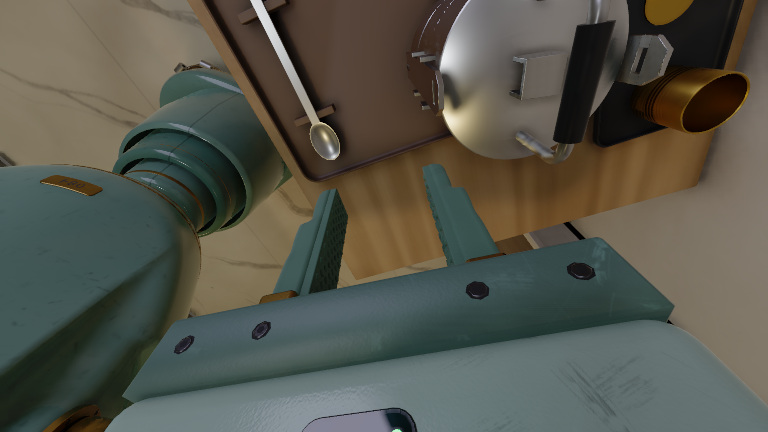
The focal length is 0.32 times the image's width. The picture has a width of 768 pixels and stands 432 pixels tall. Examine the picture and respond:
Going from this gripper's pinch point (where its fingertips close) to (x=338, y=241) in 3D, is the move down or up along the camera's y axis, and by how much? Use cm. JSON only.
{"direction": "down", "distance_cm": 2.5}

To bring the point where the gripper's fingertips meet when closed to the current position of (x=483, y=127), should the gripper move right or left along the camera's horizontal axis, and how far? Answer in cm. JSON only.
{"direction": "right", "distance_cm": 6.7}

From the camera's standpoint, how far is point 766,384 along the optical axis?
15.68 inches

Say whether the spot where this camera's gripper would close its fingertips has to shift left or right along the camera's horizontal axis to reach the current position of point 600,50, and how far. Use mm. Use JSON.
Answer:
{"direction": "right", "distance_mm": 88}

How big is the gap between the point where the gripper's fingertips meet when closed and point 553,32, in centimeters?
13.1

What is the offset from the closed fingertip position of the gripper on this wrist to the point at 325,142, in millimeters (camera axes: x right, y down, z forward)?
(-71, -77, 182)

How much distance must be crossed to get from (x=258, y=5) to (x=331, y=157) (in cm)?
15.8

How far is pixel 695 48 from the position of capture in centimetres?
29.9

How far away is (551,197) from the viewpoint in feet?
1.33

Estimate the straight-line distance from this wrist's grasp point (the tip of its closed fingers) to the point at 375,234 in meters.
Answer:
0.29

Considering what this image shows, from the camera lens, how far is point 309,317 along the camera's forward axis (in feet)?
0.21

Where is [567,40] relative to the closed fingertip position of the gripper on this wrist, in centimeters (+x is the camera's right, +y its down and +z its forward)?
(10.5, -8.7, 0.3)

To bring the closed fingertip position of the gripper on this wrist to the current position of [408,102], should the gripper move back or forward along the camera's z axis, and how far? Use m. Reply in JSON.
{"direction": "forward", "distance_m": 0.169}

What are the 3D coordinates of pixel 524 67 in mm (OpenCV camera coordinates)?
(76, -80, 148)

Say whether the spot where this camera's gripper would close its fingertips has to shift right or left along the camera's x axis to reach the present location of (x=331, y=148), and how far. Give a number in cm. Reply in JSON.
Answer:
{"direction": "left", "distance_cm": 6.4}

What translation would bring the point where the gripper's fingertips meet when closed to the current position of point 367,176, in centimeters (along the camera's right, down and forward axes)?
(-2.2, -4.2, 22.6)

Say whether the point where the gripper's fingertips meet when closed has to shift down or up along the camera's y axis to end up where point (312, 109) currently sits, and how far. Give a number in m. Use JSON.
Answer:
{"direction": "up", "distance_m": 0.107}

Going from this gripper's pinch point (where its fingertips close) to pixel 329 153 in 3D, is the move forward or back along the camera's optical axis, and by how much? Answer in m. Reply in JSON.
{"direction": "forward", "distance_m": 0.187}
